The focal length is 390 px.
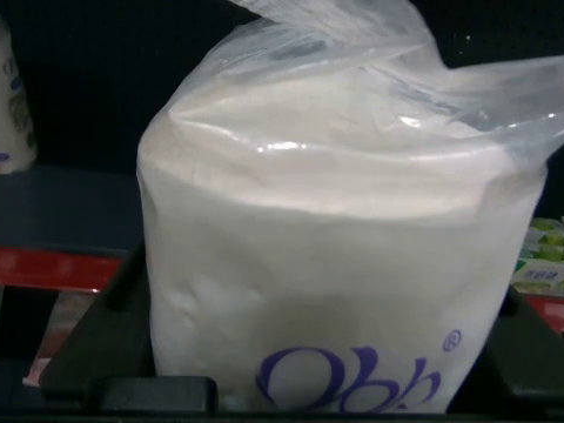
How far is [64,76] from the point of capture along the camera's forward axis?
447 mm

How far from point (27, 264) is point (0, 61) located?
0.20 metres

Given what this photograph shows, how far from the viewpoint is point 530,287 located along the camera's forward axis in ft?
1.54

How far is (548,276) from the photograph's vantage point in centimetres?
46.0

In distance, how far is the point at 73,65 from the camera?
1.451 ft

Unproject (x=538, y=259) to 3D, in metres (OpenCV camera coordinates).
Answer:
(0.292, 0.054, 0.450)

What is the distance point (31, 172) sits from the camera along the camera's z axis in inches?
17.88

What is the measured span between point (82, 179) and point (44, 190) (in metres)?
0.05

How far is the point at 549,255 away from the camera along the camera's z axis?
1.509 feet

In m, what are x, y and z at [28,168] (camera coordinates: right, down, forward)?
(-0.310, -0.053, 0.459)

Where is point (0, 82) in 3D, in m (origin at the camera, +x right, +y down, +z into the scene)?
(-0.289, -0.132, 0.382)

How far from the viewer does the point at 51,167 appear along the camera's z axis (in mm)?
469

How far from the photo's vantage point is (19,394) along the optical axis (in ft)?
2.06

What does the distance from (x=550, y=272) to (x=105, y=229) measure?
506 mm

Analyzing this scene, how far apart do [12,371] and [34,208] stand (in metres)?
0.42

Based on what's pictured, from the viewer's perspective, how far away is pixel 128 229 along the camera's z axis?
416 millimetres

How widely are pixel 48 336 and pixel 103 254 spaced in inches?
17.21
